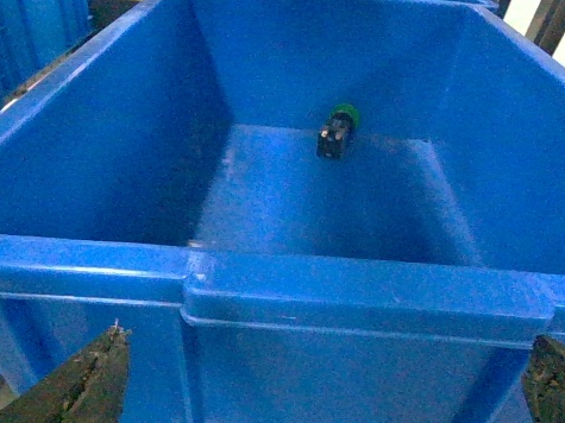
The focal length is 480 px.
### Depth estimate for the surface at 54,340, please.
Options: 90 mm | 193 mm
193 mm

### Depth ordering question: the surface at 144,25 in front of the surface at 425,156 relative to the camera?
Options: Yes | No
Yes

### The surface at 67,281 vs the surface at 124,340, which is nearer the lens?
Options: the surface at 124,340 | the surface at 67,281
the surface at 124,340

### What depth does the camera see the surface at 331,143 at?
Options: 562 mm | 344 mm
562 mm

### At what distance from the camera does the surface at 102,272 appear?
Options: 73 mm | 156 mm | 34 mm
156 mm

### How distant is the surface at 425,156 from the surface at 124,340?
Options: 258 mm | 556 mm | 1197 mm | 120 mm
556 mm

